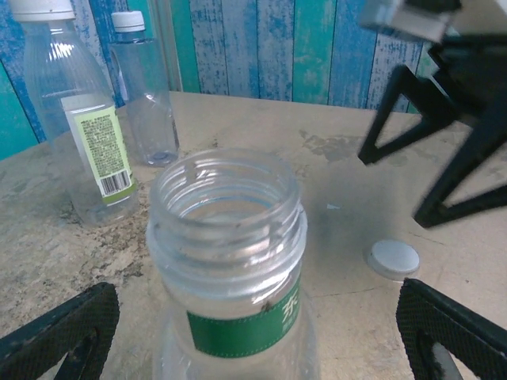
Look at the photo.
<question>If this photo were printed on thin paper and viewed from the front, which side would the labelled bottle @ x=69, y=91 be on, right or left? Answer in JSON.</question>
<answer>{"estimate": "left"}</answer>
<question>After applying np.flipud to the image, which would appear higher, the labelled bottle @ x=69, y=91 or the white bottle cap @ x=125, y=21? Answer in JSON.</question>
<answer>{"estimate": "the labelled bottle"}</answer>
<question>If the labelled bottle @ x=69, y=91 were shoved to the right across the picture, would it head toward the middle or the edge? Answer in JSON.</question>
<answer>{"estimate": "the middle"}</answer>
<question>If only the right half of the picture were blacked out, would the white bottle cap @ x=125, y=21 be mostly blacked out too? Answer in JSON.</question>
<answer>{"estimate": "no"}</answer>
